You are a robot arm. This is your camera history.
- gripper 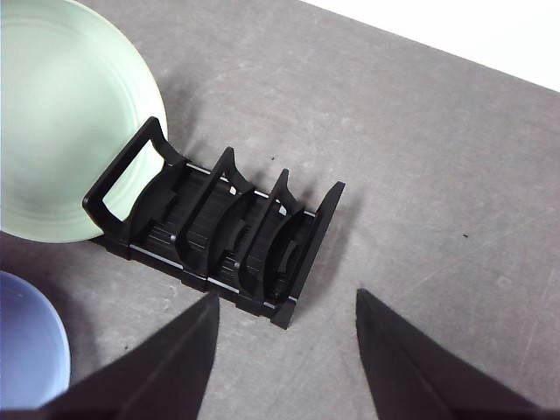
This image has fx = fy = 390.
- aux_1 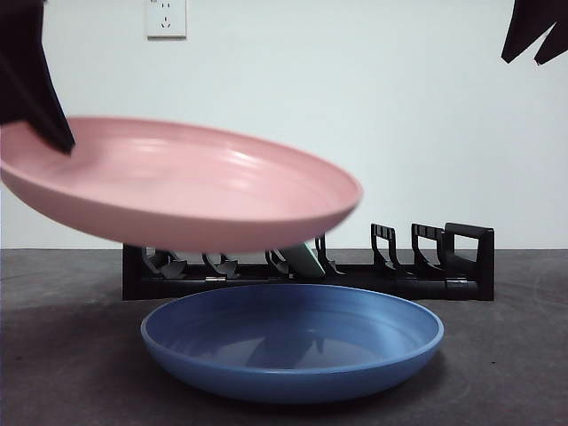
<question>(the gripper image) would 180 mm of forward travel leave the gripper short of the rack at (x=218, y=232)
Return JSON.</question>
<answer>{"value": true}</answer>
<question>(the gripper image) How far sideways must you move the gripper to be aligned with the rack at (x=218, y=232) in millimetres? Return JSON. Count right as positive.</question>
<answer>{"right_mm": -65}</answer>
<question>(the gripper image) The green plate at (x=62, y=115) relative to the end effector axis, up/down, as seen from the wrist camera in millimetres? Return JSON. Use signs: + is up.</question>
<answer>{"up_mm": 23}</answer>
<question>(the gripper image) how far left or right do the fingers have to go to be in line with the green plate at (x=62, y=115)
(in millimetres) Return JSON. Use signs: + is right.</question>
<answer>{"right_mm": -197}</answer>
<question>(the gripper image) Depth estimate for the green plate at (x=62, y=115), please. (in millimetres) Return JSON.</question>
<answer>{"value_mm": 347}</answer>
